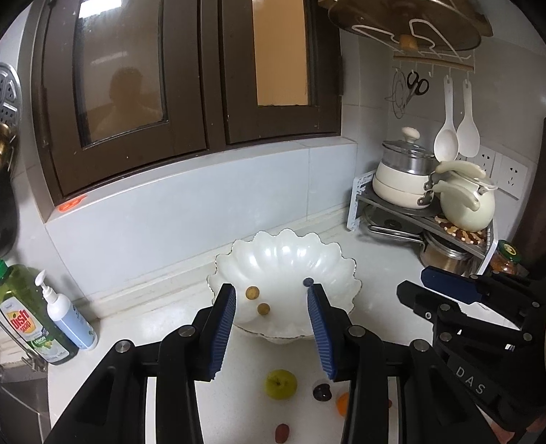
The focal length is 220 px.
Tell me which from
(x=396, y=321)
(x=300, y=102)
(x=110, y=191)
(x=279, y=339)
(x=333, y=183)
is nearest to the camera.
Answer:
(x=279, y=339)

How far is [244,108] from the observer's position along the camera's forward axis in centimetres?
44.5

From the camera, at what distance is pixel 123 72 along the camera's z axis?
282mm

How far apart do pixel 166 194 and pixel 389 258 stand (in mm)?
545

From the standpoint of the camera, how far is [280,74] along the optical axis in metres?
0.462

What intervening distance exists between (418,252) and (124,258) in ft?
2.422

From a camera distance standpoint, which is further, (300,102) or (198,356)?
(300,102)

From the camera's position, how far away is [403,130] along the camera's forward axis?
1.468 ft

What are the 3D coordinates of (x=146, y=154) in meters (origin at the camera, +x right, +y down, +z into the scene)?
(-0.251, -0.138, 0.379)

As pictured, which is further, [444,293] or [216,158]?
[216,158]

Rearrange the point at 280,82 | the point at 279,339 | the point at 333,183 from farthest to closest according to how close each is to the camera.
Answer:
the point at 333,183 > the point at 280,82 > the point at 279,339

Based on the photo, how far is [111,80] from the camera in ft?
0.906

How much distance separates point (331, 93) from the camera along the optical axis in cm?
54.5

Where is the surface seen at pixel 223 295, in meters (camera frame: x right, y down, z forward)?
(-0.025, 0.038, 0.107)

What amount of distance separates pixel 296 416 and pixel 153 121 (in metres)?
0.573

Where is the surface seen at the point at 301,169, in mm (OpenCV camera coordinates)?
(68, -126, 517)

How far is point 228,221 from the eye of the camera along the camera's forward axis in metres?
0.472

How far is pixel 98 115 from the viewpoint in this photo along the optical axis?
294 millimetres

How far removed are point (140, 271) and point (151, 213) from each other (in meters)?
0.135

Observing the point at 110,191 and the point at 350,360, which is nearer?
the point at 350,360

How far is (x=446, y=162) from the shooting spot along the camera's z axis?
37.9 centimetres

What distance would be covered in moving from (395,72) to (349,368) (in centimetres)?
66.4

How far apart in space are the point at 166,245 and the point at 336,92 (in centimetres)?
59.9
